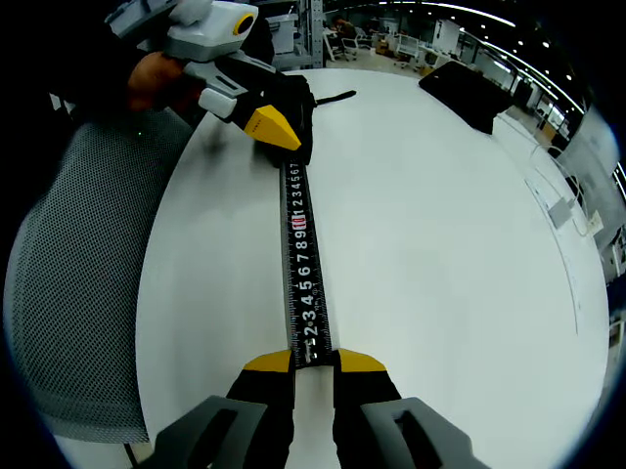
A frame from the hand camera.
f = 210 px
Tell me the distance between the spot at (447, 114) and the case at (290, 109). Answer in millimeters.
295 millimetres.
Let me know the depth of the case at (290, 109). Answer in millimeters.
164 millimetres.
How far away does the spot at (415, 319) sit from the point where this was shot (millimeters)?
130 millimetres.
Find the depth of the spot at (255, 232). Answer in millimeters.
164 millimetres.
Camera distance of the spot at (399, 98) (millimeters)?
270 millimetres.
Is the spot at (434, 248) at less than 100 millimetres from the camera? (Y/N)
N.
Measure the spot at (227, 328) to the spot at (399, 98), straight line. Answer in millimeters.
406 millimetres.
